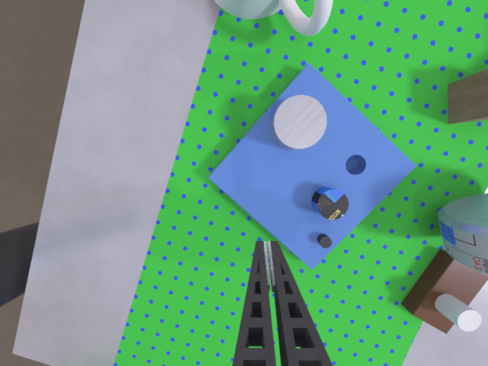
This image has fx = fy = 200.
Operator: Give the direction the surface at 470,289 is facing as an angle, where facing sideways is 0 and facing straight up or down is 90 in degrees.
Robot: 90°
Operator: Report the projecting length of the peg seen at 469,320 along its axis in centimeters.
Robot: 1.9 centimeters
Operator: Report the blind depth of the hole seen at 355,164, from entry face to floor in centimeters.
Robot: 1.2 centimeters
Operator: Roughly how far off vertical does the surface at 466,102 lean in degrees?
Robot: 0°
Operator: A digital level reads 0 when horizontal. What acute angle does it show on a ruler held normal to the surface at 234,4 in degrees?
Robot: 4°
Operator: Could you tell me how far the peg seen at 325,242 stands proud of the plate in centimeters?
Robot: 0.7 centimeters
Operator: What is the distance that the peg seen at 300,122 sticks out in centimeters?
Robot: 2.4 centimeters
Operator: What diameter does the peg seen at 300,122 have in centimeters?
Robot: 3.6 centimeters
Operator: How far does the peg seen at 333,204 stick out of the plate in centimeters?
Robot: 1.5 centimeters
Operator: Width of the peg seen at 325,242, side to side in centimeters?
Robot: 1.0 centimeters
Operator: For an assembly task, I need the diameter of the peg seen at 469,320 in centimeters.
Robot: 1.8 centimeters
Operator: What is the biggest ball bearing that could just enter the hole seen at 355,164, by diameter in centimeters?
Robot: 1.6 centimeters
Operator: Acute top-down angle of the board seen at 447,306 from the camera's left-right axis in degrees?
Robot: 60°
